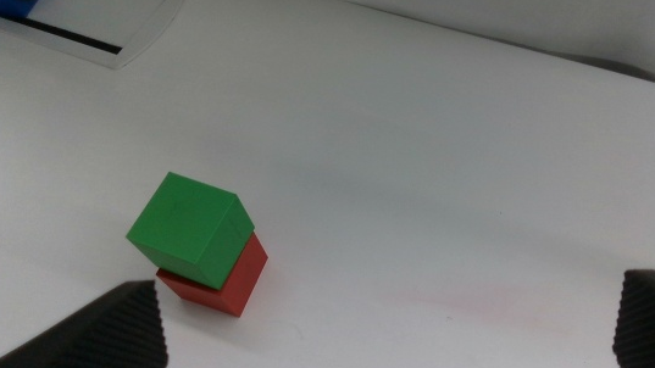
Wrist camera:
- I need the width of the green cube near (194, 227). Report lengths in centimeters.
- Roughly 7cm
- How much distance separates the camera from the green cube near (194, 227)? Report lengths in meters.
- Roughly 0.33m
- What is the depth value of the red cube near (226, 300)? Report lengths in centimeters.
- Roughly 38cm
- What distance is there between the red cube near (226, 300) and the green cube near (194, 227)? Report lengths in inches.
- Roughly 3in
